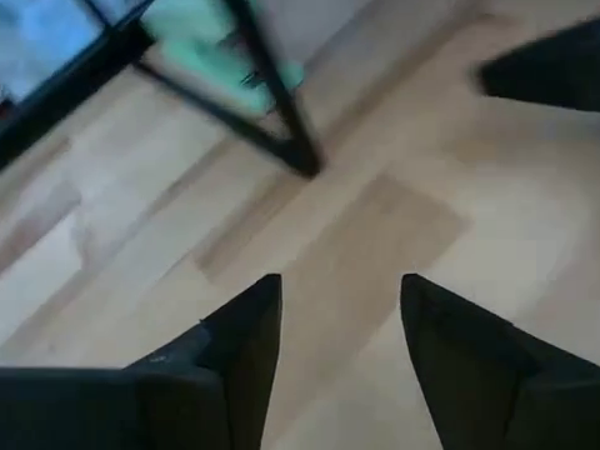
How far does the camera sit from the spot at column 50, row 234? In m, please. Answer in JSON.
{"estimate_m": 0.228}

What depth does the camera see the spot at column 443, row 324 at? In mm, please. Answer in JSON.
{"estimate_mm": 82}

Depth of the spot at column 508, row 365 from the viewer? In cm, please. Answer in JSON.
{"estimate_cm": 6.3}

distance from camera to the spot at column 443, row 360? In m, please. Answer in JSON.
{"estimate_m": 0.082}

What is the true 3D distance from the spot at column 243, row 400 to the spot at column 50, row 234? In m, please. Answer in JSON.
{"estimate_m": 0.201}

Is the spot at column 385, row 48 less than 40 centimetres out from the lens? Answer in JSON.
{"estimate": true}

